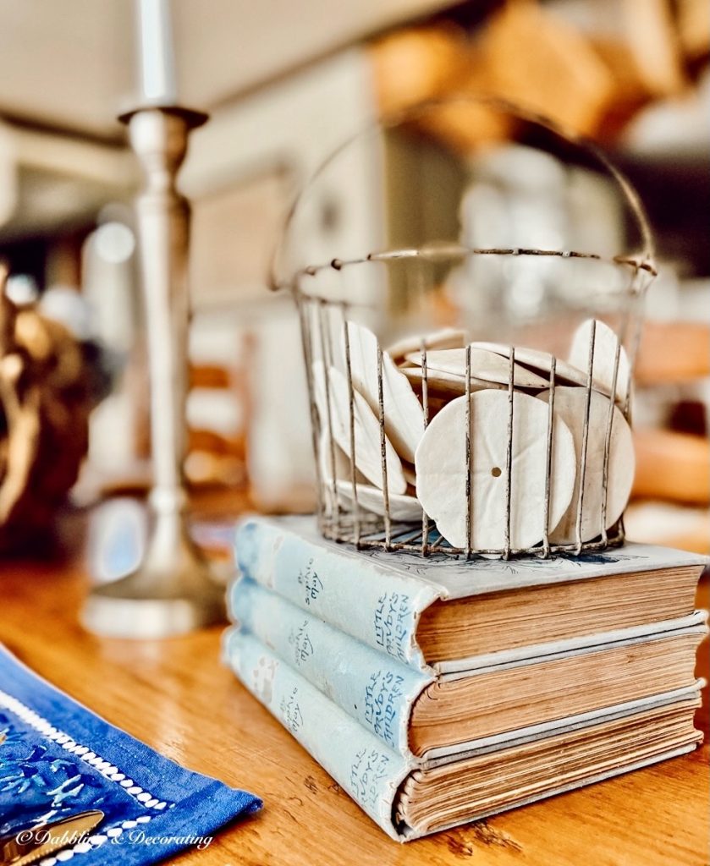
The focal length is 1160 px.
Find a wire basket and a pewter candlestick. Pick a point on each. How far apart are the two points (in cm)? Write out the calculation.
Wire basket: at (481, 404), depth: about 45.3 cm
Pewter candlestick: at (165, 293), depth: about 67.3 cm
Difference in the image plane: about 17.4 cm
Depth difference = 67.3 - 45.3 = 22.0 cm
Straight-line distance = sqrt(difference in the image plane^2 + depth difference^2) = sqrt(17.4^2 + 22.0^2) = 28.0 cm
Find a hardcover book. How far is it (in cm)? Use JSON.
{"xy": [470, 771], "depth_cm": 41.5}
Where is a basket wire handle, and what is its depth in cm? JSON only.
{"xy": [494, 105], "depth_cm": 58.5}
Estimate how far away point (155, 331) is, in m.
0.68
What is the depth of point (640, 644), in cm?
45.4
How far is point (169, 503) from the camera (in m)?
0.67
